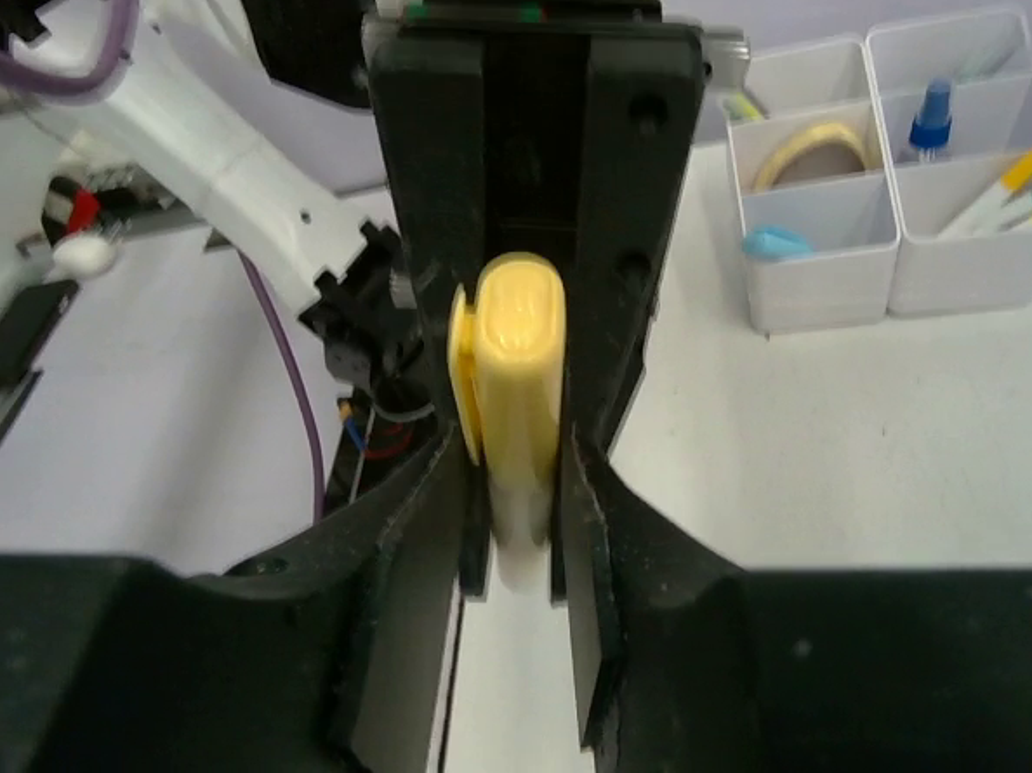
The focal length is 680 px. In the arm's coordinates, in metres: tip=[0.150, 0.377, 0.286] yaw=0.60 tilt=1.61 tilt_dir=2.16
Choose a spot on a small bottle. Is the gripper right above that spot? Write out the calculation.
Small bottle: pixel (930, 134)
Where the gripper would land: (654, 740)
Gap right in the image ≈ 0.220 m
Gap up in the image ≈ 0.305 m
Image right, in the arm's axes = (cos(yaw), sin(yaw)) = (cos(0.60), sin(0.60)) = (0.825, 0.565)
Image up, in the arm's axes = (-sin(yaw), cos(yaw)) = (-0.565, 0.825)
Move = gap right × image right + gap up × image up = 0.220 × (0.825, 0.565) + 0.305 × (-0.565, 0.825) = (0.009, 0.376) m
Goal = tip + move = (0.150, 0.377) + (0.009, 0.376) = (0.159, 0.753) m
Length of the move = √(0.009² + 0.376²) = 0.376 m
Lined up (within 0.02 m)? 0.376 ≥ 0.02, so no
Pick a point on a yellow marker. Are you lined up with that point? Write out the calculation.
Yellow marker: pixel (504, 339)
Where the gripper would land: (654, 740)
Gap right in the image ≈ 0.011 m, ignoring height (the point only appears left of the landing spot because of the viewpoint)
Gap up in the image ≈ -0.014 m, ignoring height (the point only appears above the landing spot because of the viewpoint)
Image right, in the arm's axes = (cos(yaw), sin(yaw)) = (cos(0.60), sin(0.60)) = (0.825, 0.565)
Image up, in the arm's axes = (-sin(yaw), cos(yaw)) = (-0.565, 0.825)
Move = gap right × image right + gap up × image up = 0.011 × (0.825, 0.565) + (-0.014) × (-0.565, 0.825) = (0.017, -0.005) m
Goal = tip + move = (0.150, 0.377) + (0.017, -0.005) = (0.167, 0.372) m
Length of the move = √(0.017² + (-0.005)²) = 0.018 m
Lined up (within 0.02 m)? 0.018 < 0.02, so yes
